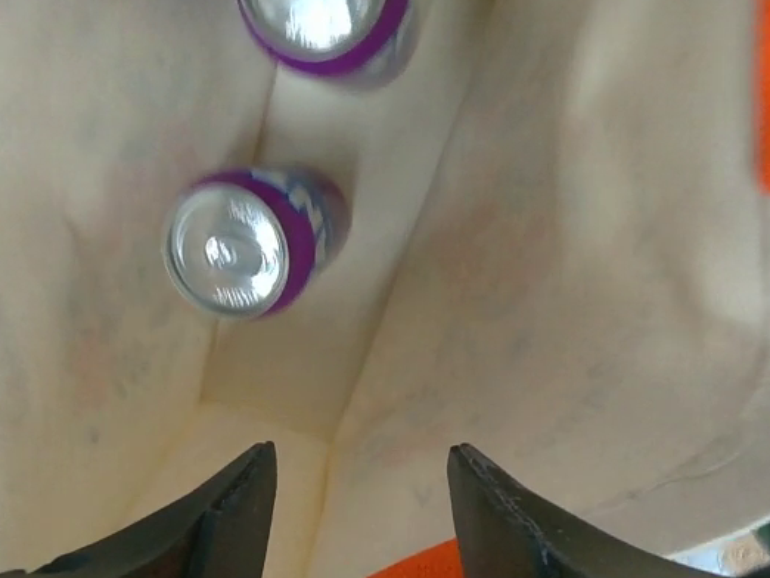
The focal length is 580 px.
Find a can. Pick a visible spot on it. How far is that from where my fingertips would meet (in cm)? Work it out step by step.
Where the fingertips would meet: pixel (360, 431), depth: about 14.9 cm
Can: pixel (251, 233), depth: about 23.4 cm
Forward = object depth - fingertip depth = 23.4 - 14.9 = 8.5 cm
Right of the fingertips: about -4.5 cm
Down from the fingertips: about -6.9 cm
Distance = sqrt(forward^2 + right^2 + down^2) = sqrt(8.5^2 + (-4.5)^2 + (-6.9)^2) = 11.8 cm
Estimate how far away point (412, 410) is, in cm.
29.6
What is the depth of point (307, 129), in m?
0.325
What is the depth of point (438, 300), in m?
0.304
